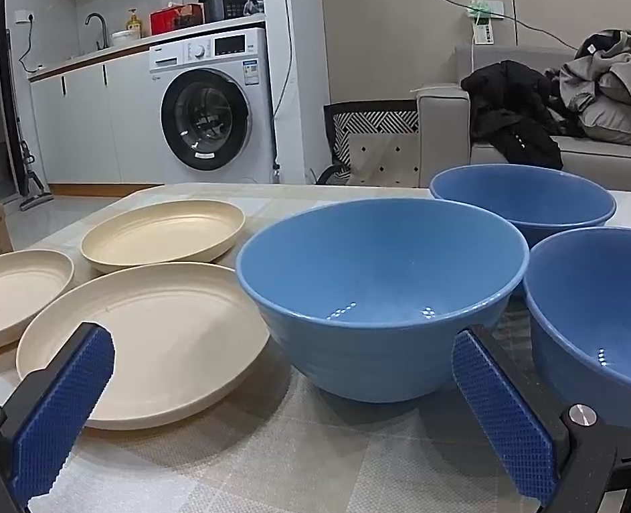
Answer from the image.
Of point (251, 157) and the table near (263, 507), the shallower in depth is the table near (263, 507).
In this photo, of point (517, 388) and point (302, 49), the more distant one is point (302, 49).
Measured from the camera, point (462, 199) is 16.1 in away.
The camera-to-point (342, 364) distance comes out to 7.8 in.
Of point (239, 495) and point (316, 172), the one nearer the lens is point (239, 495).
